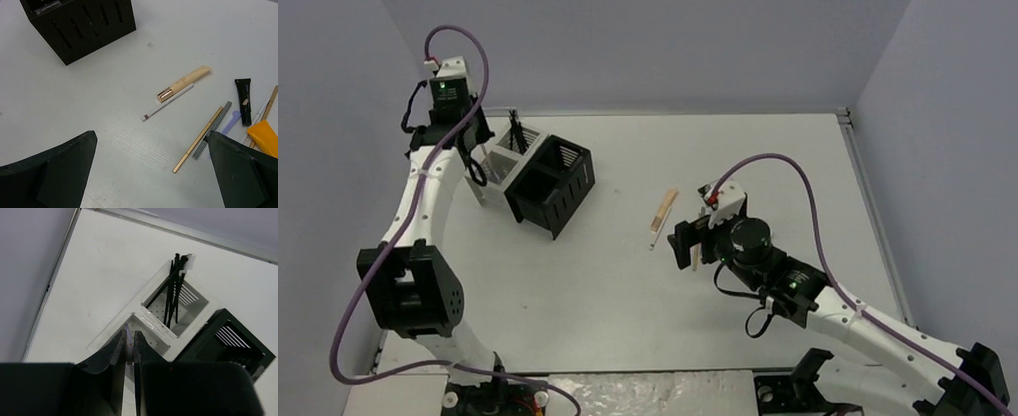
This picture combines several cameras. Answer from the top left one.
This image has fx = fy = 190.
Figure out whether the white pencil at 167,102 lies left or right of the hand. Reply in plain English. That's right.
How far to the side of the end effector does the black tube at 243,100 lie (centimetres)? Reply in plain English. That's 17.1 cm to the right.
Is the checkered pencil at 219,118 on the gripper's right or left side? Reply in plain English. Looks like right.
